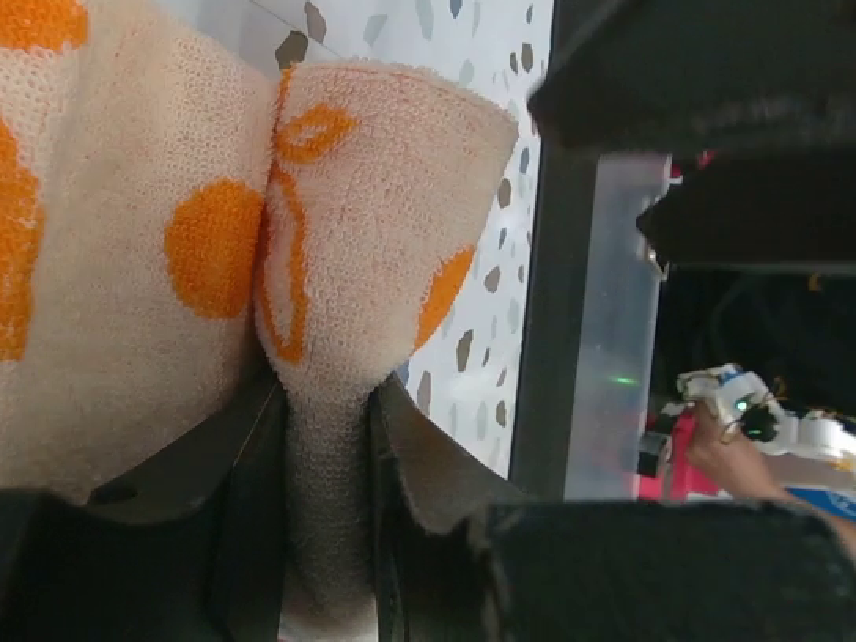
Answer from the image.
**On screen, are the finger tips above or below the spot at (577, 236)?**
The finger tips appear below the spot at (577, 236) in the camera image.

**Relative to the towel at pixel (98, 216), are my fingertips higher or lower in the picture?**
The fingertips are lower in the picture.

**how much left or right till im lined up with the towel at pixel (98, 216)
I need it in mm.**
Around 33 millimetres to the left.

